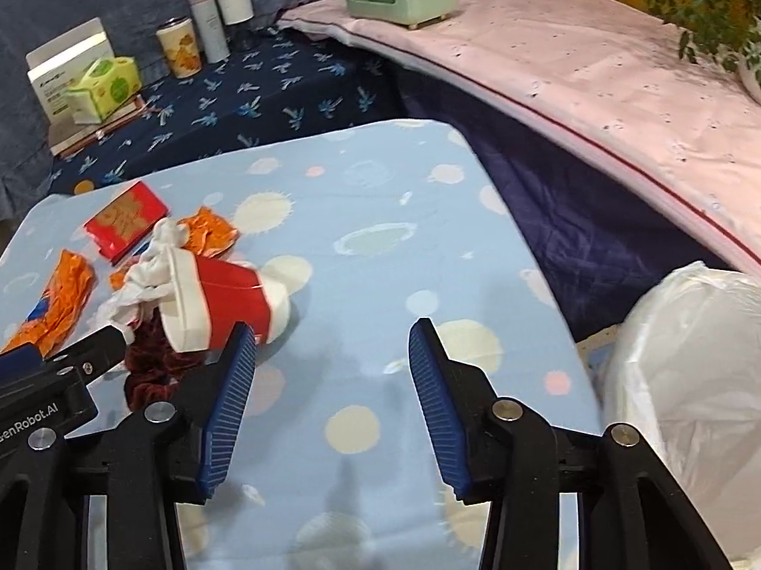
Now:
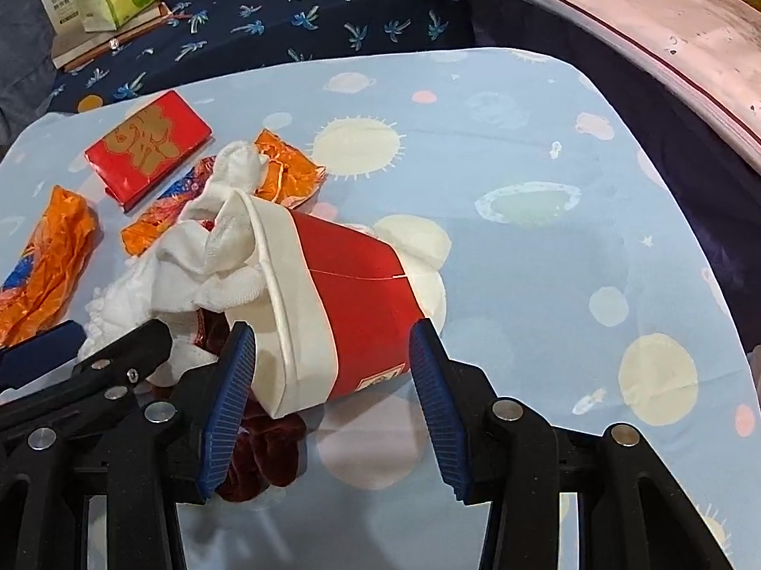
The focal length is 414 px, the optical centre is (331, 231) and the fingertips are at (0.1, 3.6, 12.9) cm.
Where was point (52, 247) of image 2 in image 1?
[63, 290]
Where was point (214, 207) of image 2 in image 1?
[153, 255]
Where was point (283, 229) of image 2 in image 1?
[186, 262]
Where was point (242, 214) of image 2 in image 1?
[164, 255]
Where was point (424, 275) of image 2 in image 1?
[273, 287]
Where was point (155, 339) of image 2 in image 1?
[108, 340]
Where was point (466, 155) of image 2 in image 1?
[335, 211]
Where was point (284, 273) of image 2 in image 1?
[184, 285]
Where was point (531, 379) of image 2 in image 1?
[354, 354]
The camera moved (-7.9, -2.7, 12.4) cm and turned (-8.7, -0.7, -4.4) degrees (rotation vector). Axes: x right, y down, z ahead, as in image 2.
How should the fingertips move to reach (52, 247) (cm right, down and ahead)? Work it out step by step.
Match in image 1: (63, 290)
Lens distortion: too large to triangulate
Depth by eye ≈ 24.4 cm
Right of the camera ≈ -19.8 cm
Down from the camera ≈ 1.1 cm
From the fingertips = (right, down, depth) − fingertips = (-19.8, 1.1, 24.4) − (0.1, 3.6, 12.9) = (-19.9, -2.5, 11.5) cm
Would the fingertips close on that exact spot? no
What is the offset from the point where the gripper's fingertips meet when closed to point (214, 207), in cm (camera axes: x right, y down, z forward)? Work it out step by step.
Match in image 1: (153, 255)
Lens distortion: too large to triangulate
Depth by eye ≈ 15.9 cm
Right of the camera ≈ -4.7 cm
Down from the camera ≈ -1.0 cm
From the fingertips = (right, down, depth) − fingertips = (-4.7, -1.0, 15.9) − (0.1, 3.6, 12.9) = (-4.8, -4.6, 3.0) cm
Would the fingertips close on that exact spot? no
